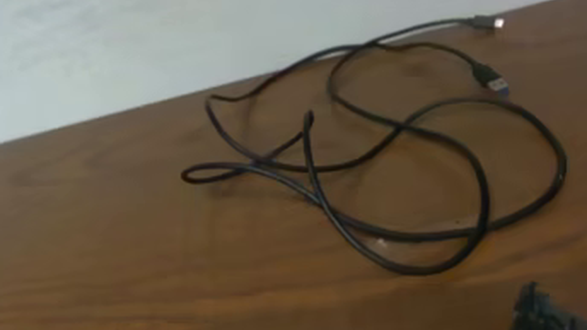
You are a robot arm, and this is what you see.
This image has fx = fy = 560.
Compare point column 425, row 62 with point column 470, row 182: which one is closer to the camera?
point column 470, row 182

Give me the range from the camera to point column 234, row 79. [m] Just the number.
0.620

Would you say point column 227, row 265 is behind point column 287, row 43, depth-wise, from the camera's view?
no

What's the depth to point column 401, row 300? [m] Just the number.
0.306

